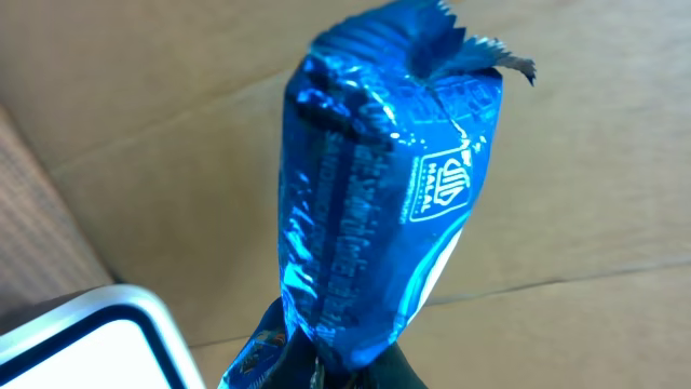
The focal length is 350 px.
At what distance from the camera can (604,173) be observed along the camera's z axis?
15.2 cm

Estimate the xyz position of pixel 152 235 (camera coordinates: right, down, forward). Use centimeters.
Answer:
(-12.0, 2.7, 22.1)

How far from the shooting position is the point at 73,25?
185mm

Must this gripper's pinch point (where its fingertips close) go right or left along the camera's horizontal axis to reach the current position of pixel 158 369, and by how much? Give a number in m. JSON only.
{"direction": "left", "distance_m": 0.078}

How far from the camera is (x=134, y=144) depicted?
0.20 metres

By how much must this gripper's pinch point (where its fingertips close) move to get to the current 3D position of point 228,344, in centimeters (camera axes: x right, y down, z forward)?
(-8.0, 7.1, 14.9)

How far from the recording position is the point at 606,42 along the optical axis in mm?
135

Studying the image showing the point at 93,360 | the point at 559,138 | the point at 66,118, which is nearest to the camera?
the point at 93,360

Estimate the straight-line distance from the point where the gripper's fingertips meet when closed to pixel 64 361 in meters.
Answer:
0.11

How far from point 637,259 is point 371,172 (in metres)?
0.17

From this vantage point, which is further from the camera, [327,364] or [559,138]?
[559,138]

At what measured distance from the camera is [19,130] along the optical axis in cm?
20.5

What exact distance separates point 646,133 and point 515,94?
0.178 ft

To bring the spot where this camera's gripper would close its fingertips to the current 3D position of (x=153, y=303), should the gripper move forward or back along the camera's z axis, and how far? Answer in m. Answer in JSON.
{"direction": "forward", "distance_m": 0.055}

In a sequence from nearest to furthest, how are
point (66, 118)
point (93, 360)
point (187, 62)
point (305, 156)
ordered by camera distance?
point (305, 156)
point (93, 360)
point (187, 62)
point (66, 118)

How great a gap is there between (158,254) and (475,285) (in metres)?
0.20

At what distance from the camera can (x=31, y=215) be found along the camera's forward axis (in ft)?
0.65

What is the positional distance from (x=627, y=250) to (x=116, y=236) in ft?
0.94

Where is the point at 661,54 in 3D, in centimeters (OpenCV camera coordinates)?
(12.2, -5.3, 13.2)

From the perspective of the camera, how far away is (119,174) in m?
0.21

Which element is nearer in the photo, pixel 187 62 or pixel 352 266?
pixel 352 266

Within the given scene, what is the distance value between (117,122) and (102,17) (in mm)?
54

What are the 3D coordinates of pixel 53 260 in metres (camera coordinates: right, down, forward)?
(-0.169, 0.040, 0.203)

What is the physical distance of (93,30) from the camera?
183 millimetres

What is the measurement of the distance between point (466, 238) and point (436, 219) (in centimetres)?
12.7

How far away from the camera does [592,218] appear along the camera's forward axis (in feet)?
0.52

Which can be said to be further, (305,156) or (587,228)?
(587,228)
